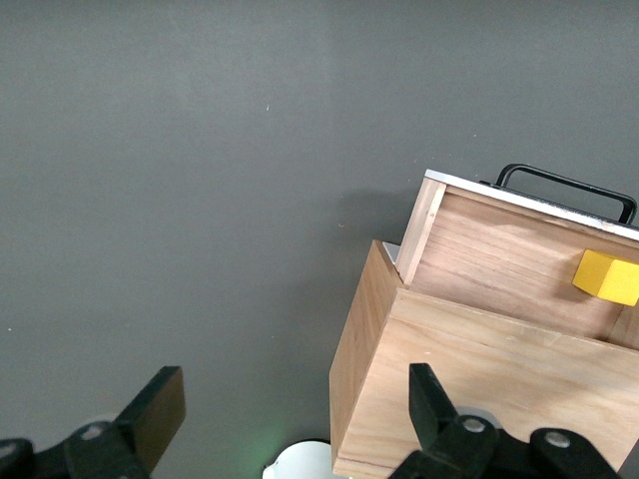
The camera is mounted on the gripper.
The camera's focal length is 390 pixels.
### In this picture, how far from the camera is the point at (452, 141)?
About 56.9 cm from the camera.

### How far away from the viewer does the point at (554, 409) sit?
Roughly 44.1 cm.

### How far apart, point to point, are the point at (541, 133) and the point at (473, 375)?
My estimate is 37.2 cm.

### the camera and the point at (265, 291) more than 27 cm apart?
yes

